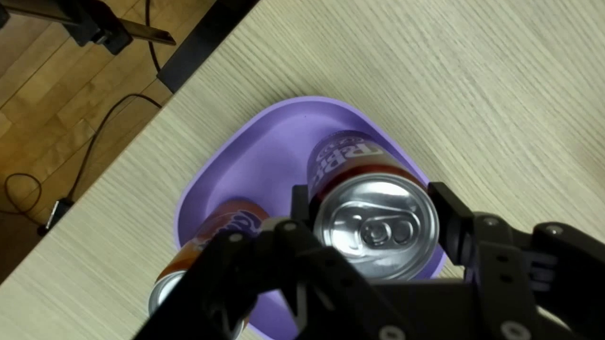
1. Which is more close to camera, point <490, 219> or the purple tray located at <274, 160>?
Point <490, 219>
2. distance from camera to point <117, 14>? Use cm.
97 cm
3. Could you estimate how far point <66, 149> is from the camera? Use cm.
108 cm
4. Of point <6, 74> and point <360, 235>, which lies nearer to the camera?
Point <360, 235>
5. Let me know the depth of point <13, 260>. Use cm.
119 cm
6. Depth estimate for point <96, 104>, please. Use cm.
104 cm
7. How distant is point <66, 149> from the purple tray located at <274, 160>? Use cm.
108 cm
